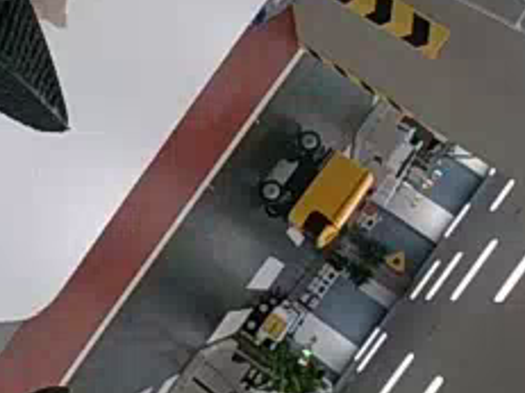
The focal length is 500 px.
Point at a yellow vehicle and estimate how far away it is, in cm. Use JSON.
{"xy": [335, 196], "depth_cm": 407.9}
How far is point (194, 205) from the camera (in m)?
3.19
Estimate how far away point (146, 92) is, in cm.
46.2
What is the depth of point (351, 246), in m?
14.82
